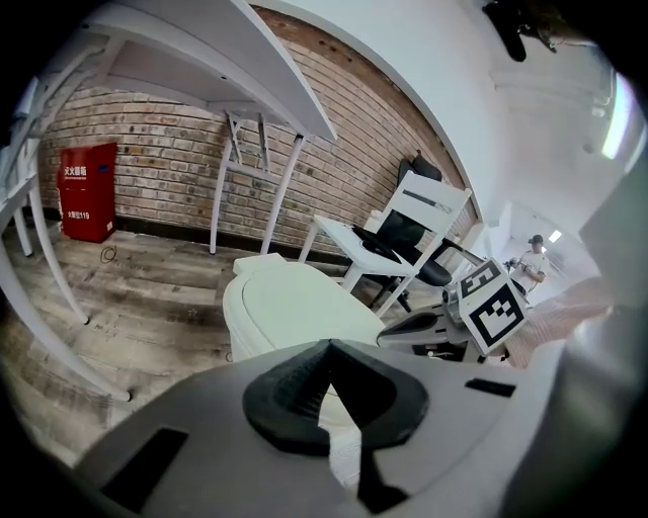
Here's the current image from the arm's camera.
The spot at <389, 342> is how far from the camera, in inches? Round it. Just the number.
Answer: 7
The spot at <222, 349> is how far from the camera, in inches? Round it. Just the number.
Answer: 17
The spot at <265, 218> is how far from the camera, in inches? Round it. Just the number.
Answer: 35
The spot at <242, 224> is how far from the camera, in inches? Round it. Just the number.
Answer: 34
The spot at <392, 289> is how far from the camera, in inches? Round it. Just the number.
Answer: 43
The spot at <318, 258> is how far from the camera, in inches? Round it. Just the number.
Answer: 48
